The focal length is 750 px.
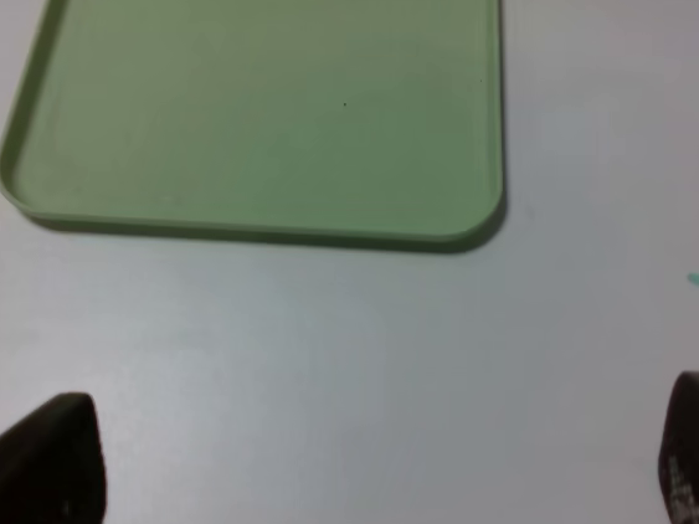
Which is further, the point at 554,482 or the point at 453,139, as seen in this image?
the point at 453,139

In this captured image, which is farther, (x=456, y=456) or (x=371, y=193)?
(x=371, y=193)

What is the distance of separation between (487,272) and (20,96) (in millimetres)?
265

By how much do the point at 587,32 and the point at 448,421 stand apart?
0.792 ft

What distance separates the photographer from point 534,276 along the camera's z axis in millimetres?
366

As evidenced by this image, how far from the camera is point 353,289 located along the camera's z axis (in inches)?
14.42

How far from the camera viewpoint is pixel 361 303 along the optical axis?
1.191 feet

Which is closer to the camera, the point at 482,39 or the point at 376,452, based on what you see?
the point at 376,452

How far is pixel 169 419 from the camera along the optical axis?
1.114 feet

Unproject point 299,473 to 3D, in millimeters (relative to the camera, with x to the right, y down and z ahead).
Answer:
(-22, 92, 329)

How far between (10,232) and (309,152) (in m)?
0.16

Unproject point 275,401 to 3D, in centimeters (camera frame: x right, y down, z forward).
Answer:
(-3.4, 6.4, 34.4)

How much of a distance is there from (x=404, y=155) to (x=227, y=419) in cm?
16.1

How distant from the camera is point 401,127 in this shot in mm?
403

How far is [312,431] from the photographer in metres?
0.34

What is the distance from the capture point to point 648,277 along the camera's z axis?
364mm

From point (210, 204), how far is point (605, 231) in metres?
0.20

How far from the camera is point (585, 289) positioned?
0.36m

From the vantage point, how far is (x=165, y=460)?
115 millimetres

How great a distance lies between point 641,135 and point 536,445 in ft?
0.58

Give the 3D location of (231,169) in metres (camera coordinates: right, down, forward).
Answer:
(-0.062, -0.049, 0.395)
